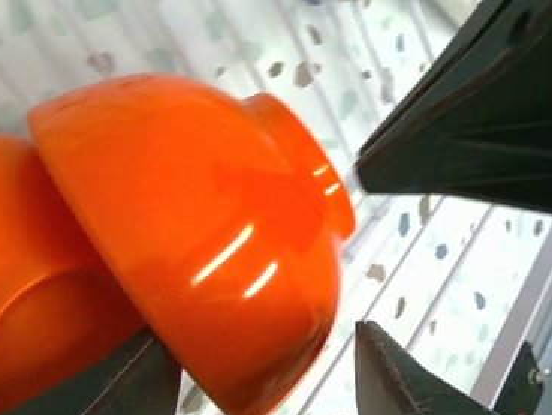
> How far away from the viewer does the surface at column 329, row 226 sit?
15 centimeters.
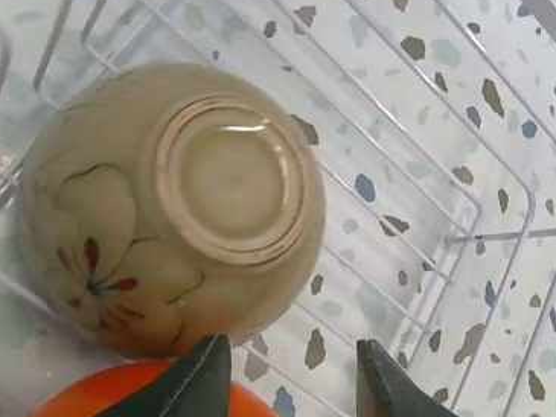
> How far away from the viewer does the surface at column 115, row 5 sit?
27 centimeters.
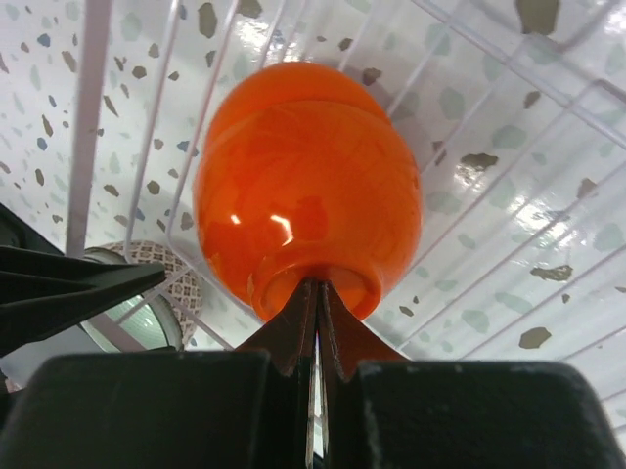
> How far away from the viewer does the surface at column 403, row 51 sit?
19 centimeters.
